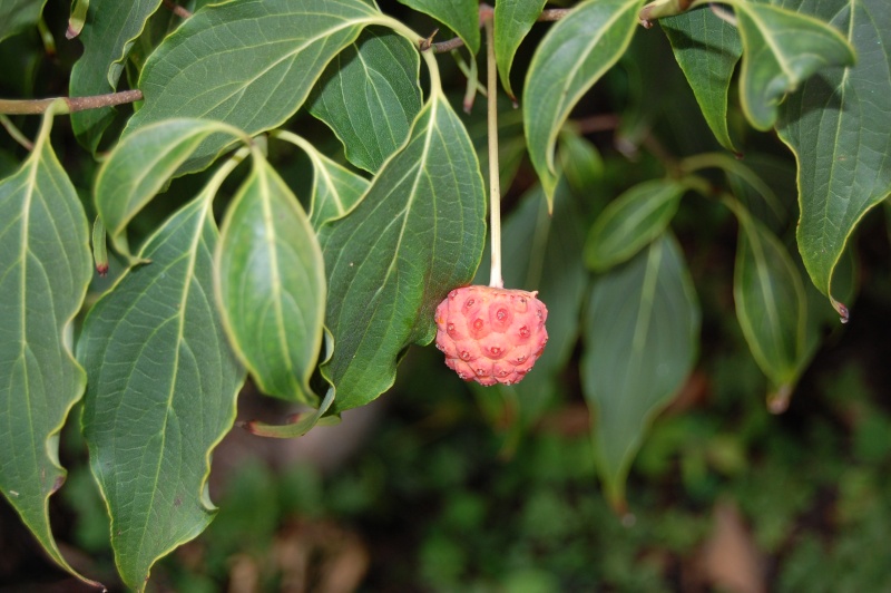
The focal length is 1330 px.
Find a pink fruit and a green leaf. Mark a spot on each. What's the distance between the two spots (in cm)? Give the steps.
Pink fruit: pixel (491, 333), depth ≈ 24.6 cm
Green leaf: pixel (402, 254), depth ≈ 24.1 cm
Gap across the image ≈ 2.2 cm
Depth gap = 24.6 - 24.1 = 0.5 cm
Straight-line distance = sqrt(gap across the image^2 + depth gap^2) = sqrt(2.2^2 + 0.5^2) = 2.3 cm
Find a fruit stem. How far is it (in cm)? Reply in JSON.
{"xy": [492, 155], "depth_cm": 24.8}
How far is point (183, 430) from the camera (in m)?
0.247
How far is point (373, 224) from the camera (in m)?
0.235
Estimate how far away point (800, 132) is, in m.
0.244
